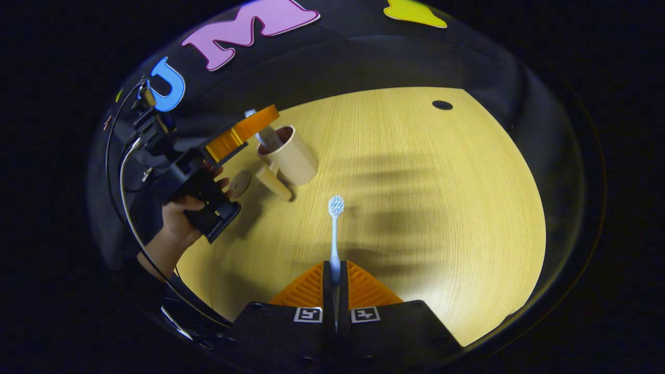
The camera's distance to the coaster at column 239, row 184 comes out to 39.3cm.
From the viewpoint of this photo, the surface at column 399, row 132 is 29.9cm away.
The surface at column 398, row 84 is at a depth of 37.7cm.
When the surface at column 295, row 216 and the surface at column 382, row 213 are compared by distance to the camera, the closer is the surface at column 382, row 213.
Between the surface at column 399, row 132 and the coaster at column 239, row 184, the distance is 41.0cm.
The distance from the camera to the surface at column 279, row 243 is 26.5cm.
